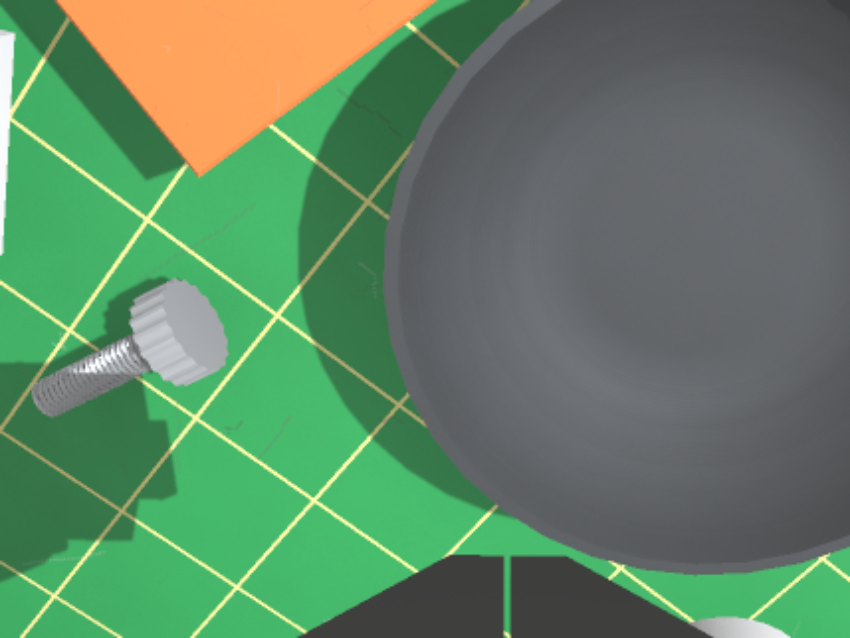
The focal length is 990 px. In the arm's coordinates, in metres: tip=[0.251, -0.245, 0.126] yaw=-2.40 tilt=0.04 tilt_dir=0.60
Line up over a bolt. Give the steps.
Bolt: at (159, 341)
Spot straight below the gripper: (533, 245)
Error right in the image ≈ -0.083 m
Error up in the image ≈ -0.019 m
Image right, in the arm's axes = (cos(yaw), sin(yaw)) = (cos(-2.40), sin(-2.40)) = (-0.737, -0.675)
Image up, in the arm's axes = (-sin(yaw), cos(yaw)) = (0.675, -0.737)
Move = error right × image right + error up × image up = -0.083 × (-0.737, -0.675) + (-0.019) × (0.675, -0.737) = (0.048, 0.070) m
New position = tip + move = (0.251, -0.245) + (0.048, 0.070) = (0.299, -0.175) m
Distance to move = √(0.048² + 0.070²) = 0.085 m
Lined up before the move (within 0.02 m)? 0.085 ≥ 0.02, so no
